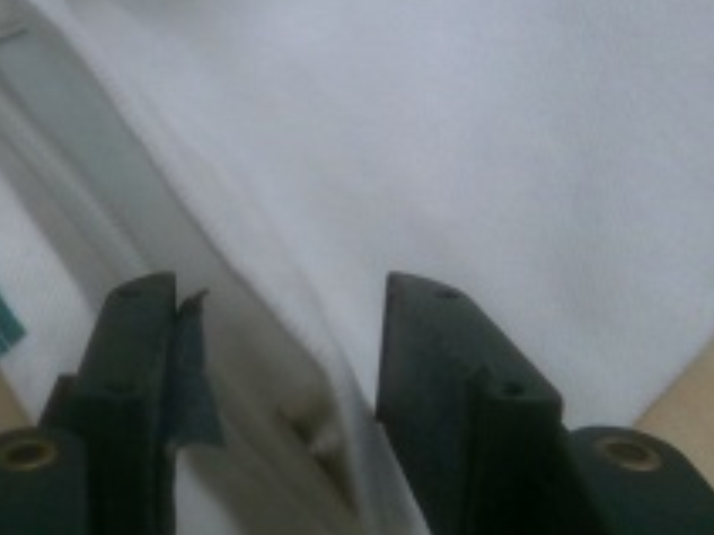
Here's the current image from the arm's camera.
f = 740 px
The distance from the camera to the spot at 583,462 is 71 millimeters.
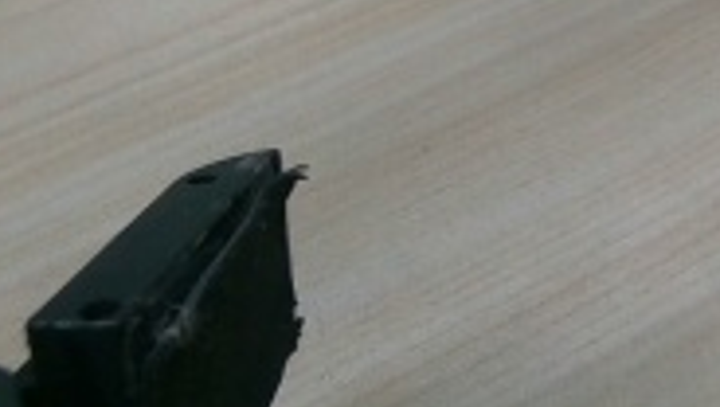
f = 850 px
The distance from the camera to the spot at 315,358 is 134 millimeters.
